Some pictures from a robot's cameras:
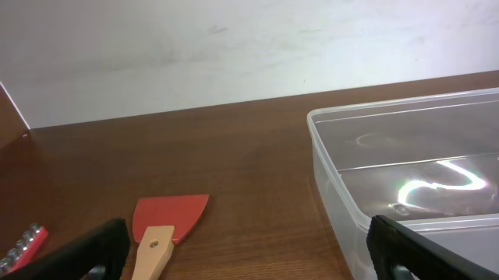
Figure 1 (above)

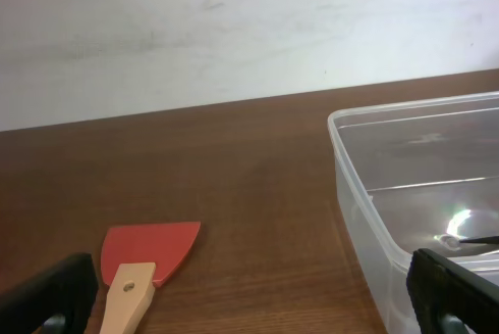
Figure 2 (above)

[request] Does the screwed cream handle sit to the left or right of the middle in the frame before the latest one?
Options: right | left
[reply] left
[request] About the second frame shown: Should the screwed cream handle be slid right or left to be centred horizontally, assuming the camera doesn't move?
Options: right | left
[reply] right
